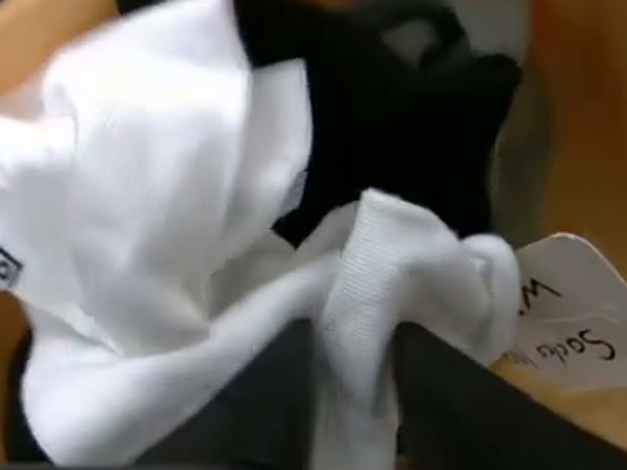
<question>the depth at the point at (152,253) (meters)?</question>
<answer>roughly 0.106 m</answer>
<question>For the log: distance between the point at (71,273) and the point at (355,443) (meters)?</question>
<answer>roughly 0.062 m</answer>
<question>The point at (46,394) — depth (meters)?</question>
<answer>roughly 0.111 m</answer>
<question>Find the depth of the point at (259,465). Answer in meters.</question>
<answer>roughly 0.057 m</answer>
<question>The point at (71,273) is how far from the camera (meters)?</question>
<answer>roughly 0.110 m</answer>
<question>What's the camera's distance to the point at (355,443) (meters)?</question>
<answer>roughly 0.108 m</answer>
